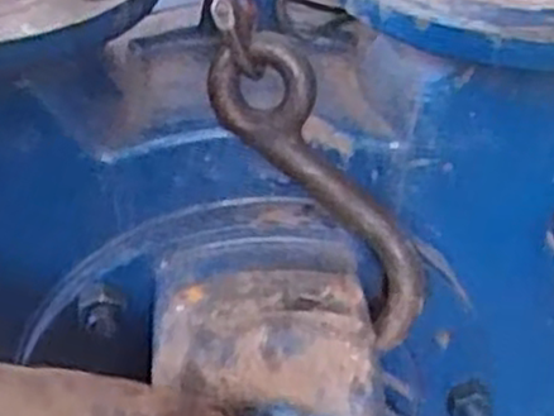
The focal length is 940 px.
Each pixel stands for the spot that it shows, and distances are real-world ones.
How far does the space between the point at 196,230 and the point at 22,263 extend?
0.287 ft

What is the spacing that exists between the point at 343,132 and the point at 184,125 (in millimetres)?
77

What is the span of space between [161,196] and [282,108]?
7.5cm

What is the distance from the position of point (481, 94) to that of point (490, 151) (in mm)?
35

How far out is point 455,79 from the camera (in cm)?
44.4

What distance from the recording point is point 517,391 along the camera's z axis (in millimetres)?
562

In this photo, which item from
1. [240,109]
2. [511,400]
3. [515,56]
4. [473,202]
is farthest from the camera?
[511,400]

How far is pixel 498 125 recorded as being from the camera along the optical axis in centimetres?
46.2

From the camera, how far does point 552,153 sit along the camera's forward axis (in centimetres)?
47.1

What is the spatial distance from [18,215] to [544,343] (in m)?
0.301

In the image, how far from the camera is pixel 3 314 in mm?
488

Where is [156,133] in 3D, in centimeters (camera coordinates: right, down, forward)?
(-5.8, -3.6, 46.1)

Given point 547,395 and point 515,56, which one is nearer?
point 515,56

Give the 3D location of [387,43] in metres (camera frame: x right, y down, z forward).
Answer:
(0.062, -0.092, 0.522)

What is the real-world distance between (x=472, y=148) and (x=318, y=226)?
88mm

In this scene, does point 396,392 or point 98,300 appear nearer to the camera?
point 98,300

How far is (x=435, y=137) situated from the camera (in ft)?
1.516

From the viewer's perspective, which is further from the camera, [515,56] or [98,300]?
[98,300]

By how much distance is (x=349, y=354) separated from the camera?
0.408 m

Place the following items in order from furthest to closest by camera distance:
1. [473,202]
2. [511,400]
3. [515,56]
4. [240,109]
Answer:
[511,400] > [473,202] > [240,109] > [515,56]

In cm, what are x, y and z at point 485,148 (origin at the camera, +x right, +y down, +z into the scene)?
(10.5, -3.0, 47.1)

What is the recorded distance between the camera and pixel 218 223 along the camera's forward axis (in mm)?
466

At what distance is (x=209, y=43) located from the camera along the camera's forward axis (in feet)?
1.666
